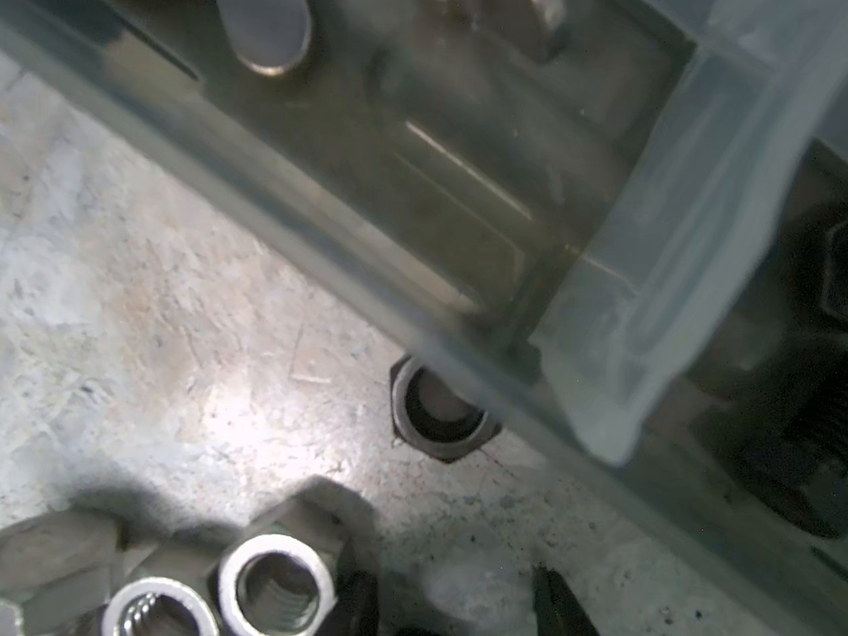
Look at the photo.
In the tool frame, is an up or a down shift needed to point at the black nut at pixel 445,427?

up

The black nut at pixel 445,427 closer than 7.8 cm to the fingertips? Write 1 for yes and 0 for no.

1

